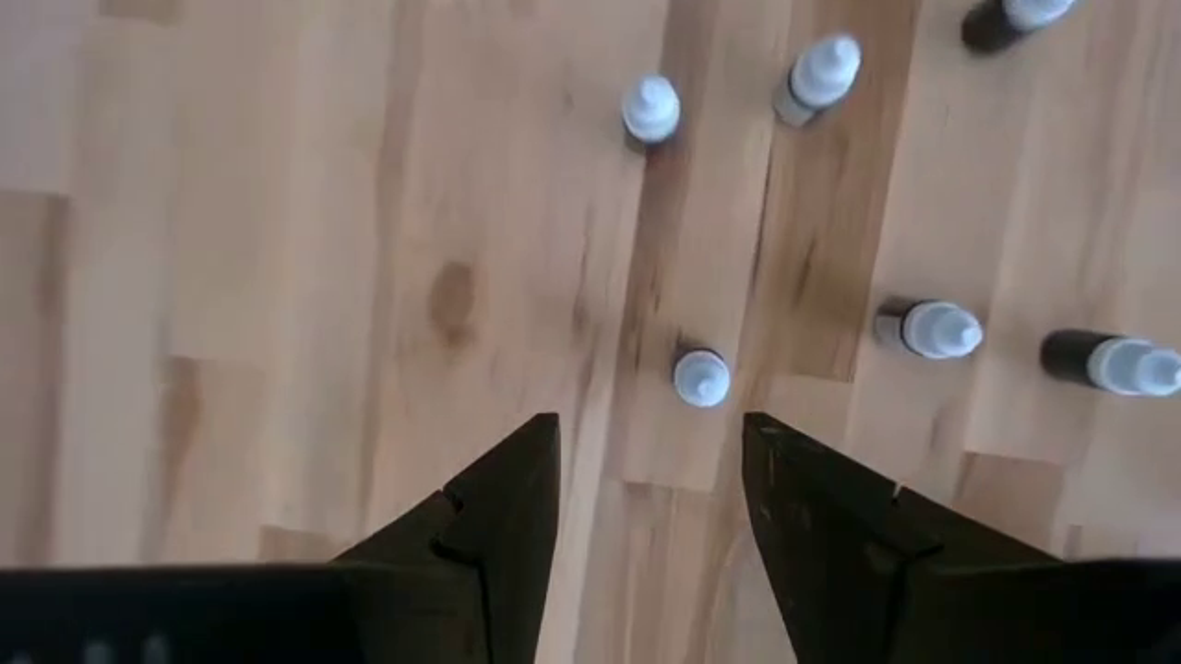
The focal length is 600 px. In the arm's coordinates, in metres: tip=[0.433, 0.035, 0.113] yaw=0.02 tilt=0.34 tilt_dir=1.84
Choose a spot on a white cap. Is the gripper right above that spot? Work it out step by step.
White cap: pixel (698, 371)
Where the gripper would land: (659, 376)
Gap right in the image ~ 0.012 m
Gap up in the image ~ 0.005 m
Image right, in the arm's axes = (cos(yaw), sin(yaw)) = (cos(0.02), sin(0.02)) = (1.000, 0.020)
Image up, in the arm's axes = (-sin(yaw), cos(yaw)) = (-0.020, 1.000)
Move = gap right * image right + gap up * image up = 0.012 * (1.000, 0.020) + 0.005 * (-0.020, 1.000) = (0.012, 0.005) m
Target = tip + move = (0.433, 0.035) + (0.012, 0.005) = (0.445, 0.040) m
Length of the move = sqrt(0.012**2 + 0.005**2) = 0.013 m
Lined up (within 0.02 m)? 0.013 < 0.02, so yes
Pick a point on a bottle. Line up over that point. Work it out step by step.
Bottle: pixel (818, 82)
Where the gripper would land: (659, 376)
Gap right in the image ~ 0.047 m
Gap up in the image ~ 0.094 m
Image right, in the arm's axes = (cos(yaw), sin(yaw)) = (cos(0.02), sin(0.02)) = (1.000, 0.020)
Image up, in the arm's axes = (-sin(yaw), cos(yaw)) = (-0.020, 1.000)
Move = gap right * image right + gap up * image up = 0.047 * (1.000, 0.020) + 0.094 * (-0.020, 1.000) = (0.045, 0.095) m
Target = tip + move = (0.433, 0.035) + (0.045, 0.095) = (0.478, 0.130) m
Length of the move = sqrt(0.045**2 + 0.095**2) = 0.105 m
Lined up to begin with (within 0.02 m)? 0.105 >= 0.02, so no
